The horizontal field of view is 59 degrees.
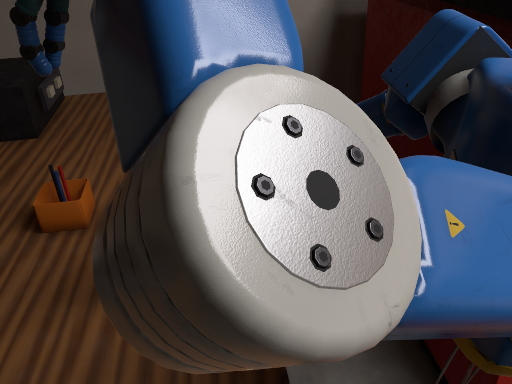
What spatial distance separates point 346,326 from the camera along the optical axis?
122mm

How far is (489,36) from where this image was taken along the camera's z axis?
615mm

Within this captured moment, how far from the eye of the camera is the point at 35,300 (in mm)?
1037

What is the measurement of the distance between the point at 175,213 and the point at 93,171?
1568 mm

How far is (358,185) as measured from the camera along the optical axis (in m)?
0.14

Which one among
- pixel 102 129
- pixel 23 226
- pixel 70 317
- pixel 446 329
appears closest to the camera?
pixel 446 329

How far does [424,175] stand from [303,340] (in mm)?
95

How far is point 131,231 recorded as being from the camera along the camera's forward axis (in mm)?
134

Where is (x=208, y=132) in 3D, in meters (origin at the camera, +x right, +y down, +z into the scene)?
(-0.013, -0.016, 0.121)

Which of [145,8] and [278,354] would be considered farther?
[145,8]

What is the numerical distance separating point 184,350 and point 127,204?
50 millimetres

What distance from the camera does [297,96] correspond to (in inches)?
5.72

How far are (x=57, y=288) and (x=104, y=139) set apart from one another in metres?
0.88

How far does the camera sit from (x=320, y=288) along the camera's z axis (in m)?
0.12

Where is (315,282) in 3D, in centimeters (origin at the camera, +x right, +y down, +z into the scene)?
(1.6, 2.4, 12.0)

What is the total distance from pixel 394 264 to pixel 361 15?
8.153ft

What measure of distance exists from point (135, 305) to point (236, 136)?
66 millimetres

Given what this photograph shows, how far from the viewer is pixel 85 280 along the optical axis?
1.09 meters

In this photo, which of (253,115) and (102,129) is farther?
(102,129)

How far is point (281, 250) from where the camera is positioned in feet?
0.39

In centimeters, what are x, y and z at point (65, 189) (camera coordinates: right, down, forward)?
(-53.5, -0.7, 126.5)

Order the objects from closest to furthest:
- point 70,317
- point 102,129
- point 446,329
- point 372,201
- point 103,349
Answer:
point 372,201, point 446,329, point 103,349, point 70,317, point 102,129
